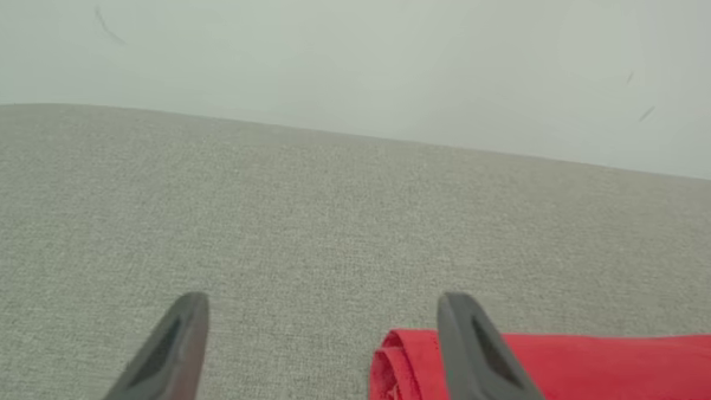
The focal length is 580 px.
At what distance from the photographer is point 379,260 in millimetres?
292

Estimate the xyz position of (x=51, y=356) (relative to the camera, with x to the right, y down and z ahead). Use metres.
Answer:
(-0.123, 0.063, 0.217)

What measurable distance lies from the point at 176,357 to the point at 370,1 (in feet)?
1.72

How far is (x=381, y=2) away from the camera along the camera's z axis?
1.836 feet

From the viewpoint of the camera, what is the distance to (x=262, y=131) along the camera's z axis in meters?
0.43

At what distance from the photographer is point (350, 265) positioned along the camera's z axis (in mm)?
286

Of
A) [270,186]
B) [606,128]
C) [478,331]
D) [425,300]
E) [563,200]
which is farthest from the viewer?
[606,128]

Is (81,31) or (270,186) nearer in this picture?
(270,186)

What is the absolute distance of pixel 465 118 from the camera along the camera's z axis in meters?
0.62

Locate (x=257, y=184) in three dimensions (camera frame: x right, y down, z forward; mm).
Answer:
(-61, -10, 349)

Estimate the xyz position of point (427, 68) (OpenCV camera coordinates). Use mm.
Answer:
(70, -131, 590)

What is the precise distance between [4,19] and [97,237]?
1.342 ft

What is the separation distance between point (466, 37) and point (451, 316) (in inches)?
20.47

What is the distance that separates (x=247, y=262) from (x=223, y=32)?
0.36m

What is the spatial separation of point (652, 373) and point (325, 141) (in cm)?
27.2

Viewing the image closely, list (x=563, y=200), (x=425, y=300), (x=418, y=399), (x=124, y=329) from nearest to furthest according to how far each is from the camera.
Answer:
(x=418, y=399) < (x=124, y=329) < (x=425, y=300) < (x=563, y=200)

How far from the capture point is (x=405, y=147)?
440mm

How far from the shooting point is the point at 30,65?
0.58 m

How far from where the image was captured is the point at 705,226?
0.38m

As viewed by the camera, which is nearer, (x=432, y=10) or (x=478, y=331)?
(x=478, y=331)

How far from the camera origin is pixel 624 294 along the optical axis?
0.969ft

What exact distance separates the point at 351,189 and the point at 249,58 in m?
0.29
